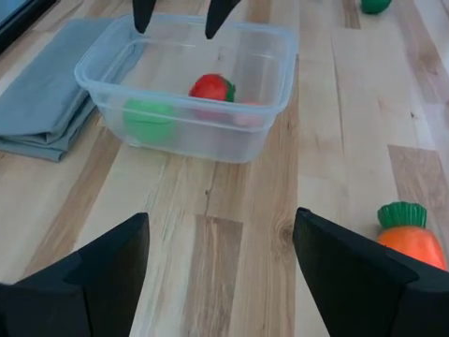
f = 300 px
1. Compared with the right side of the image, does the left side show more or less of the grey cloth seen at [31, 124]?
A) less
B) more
B) more
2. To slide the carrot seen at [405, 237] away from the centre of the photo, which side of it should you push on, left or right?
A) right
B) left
B) left
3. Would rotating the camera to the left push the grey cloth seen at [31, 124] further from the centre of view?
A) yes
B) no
B) no
